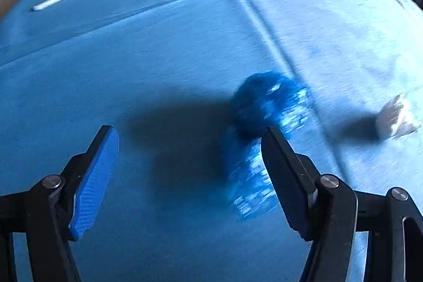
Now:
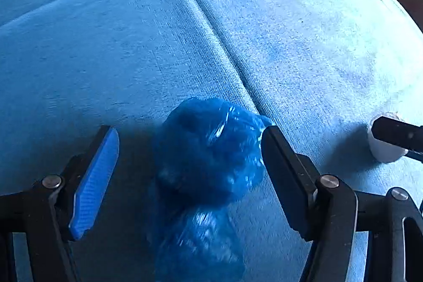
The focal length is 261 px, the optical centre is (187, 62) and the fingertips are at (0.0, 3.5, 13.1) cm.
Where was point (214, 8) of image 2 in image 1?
[269, 19]
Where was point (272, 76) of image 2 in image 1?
[311, 68]
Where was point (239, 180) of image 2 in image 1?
[288, 123]
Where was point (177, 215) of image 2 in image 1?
[246, 147]
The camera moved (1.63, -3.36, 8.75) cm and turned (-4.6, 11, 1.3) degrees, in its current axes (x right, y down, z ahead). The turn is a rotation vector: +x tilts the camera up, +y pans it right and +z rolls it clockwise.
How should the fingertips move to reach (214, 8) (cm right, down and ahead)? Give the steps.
In image 1: (269, 19)
Lens distortion: too large to triangulate
Depth by eye ≈ 27.9 cm
Right of the camera = (x - centre x) · depth / focal length = (214 - 187) · 27.9 / 261 = 2.9 cm
Down from the camera = (y - centre y) · depth / focal length = (8 - 62) · 27.9 / 261 = -5.8 cm
Offset = (right, down, depth) - fingertips = (2.9, -5.8, 27.9) - (0.0, 3.5, 13.1) = (2.9, -9.3, 14.8) cm
Would closing now pinch that exact spot? no
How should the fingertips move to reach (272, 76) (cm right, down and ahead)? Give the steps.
In image 1: (311, 68)
Lens distortion: large, but it has little effect on this depth
With the camera's turn undone = (311, 68) rotated by (4.6, -11, -1.3) degrees = (254, 45)
Shift in y = 45 - 76 = -31 px
Pixels from centre = 45 - 62 = -17 px
Depth = (focal length · move down - pixels from centre · move ahead) / shift = (261 · (-3.36) - (-17) · 8.75) / (-31) = (-876.96 - (-148.75)) / (-31) = -728.21 / (-31) = 23.5 cm
Right of the camera ≈ 7.9 cm
Down from the camera ≈ 1.3 cm
Offset = (right, down, depth) - fingertips = (7.9, 1.3, 23.5) - (0.0, 3.5, 13.1) = (7.9, -2.2, 10.4) cm
Would closing now pinch that exact spot? no
